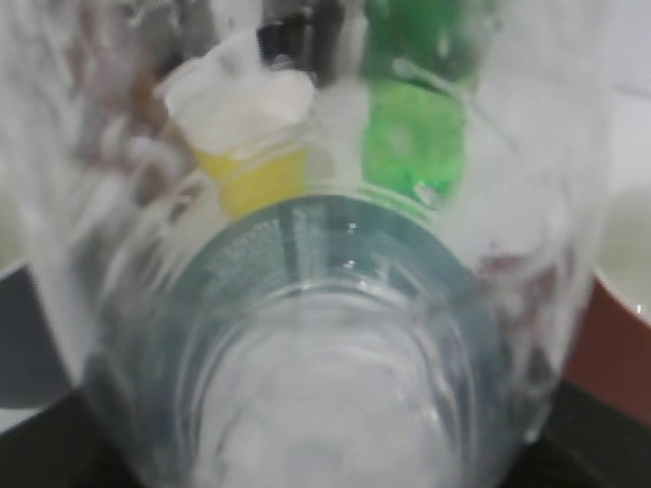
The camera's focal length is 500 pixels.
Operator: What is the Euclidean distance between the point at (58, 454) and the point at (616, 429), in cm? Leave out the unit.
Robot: 7.1
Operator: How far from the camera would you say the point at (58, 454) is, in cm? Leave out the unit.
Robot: 6.1
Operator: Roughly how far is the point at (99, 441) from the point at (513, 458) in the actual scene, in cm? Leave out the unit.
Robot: 5.5
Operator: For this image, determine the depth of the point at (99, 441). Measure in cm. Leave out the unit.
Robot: 6.4
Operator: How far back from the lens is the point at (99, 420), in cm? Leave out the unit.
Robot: 7.1
